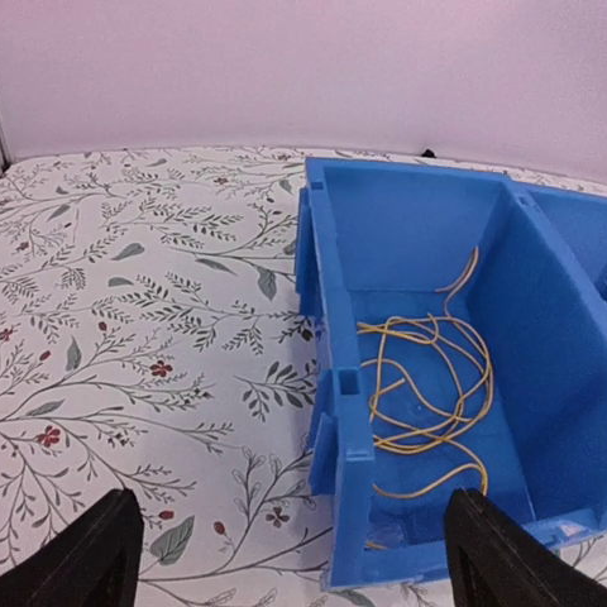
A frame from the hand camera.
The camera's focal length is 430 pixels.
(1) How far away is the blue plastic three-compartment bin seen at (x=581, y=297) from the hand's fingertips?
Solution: Roughly 191 millimeters
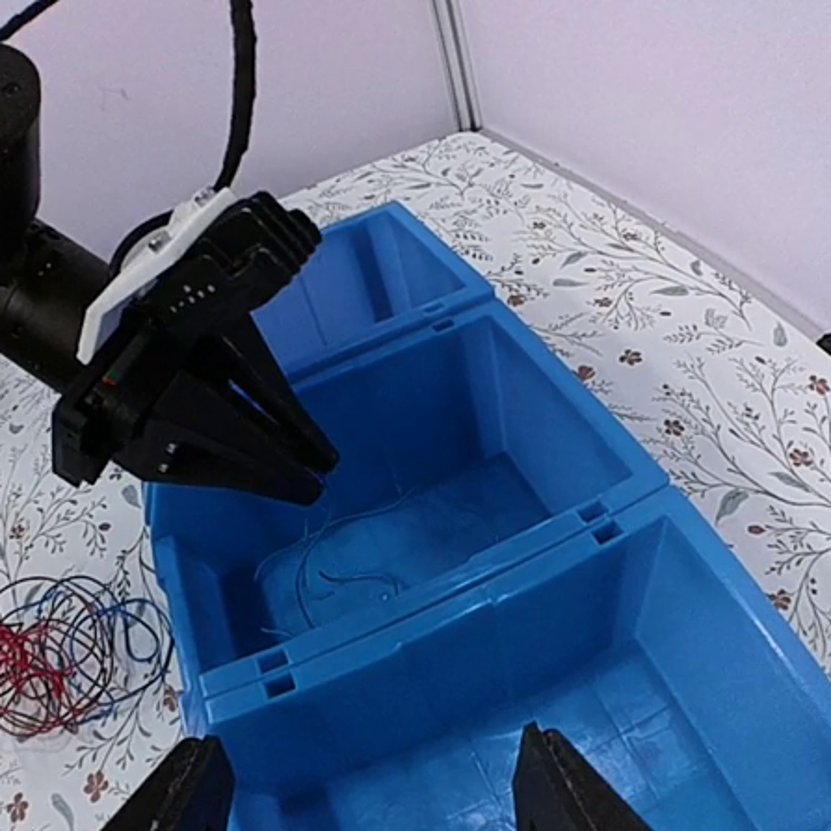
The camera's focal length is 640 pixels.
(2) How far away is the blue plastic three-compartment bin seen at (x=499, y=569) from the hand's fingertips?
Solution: Roughly 143 millimeters
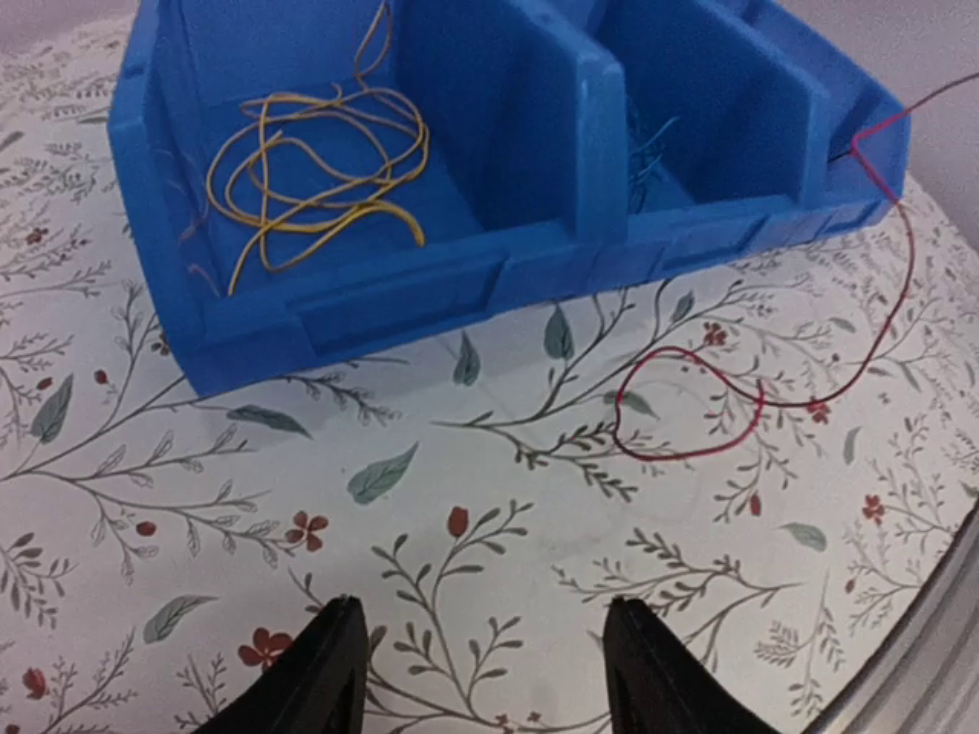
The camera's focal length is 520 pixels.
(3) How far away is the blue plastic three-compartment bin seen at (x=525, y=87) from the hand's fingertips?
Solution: Roughly 177 millimeters
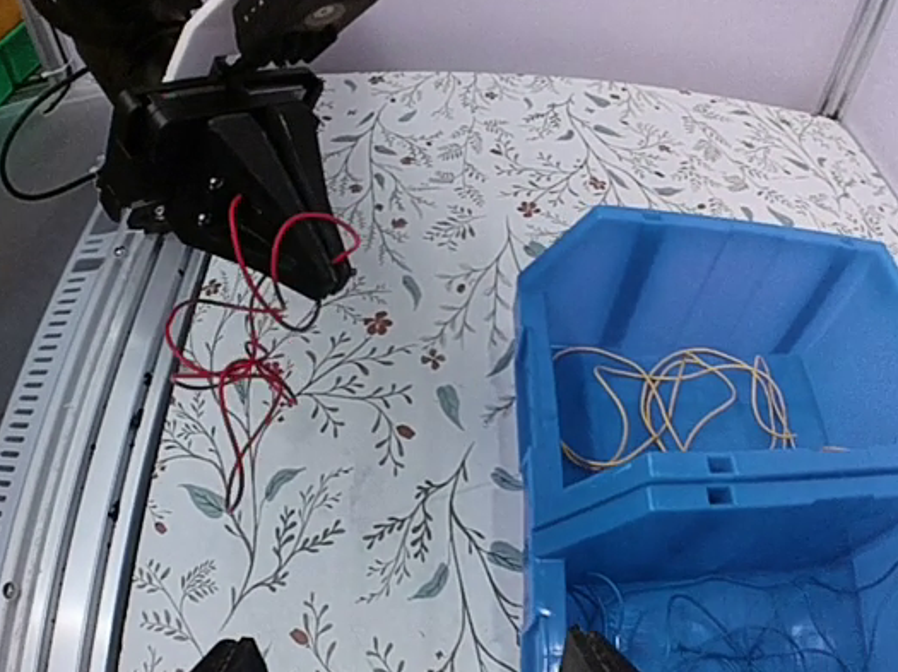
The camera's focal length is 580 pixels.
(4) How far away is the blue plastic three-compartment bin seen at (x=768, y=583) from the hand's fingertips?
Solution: Roughly 285 millimeters
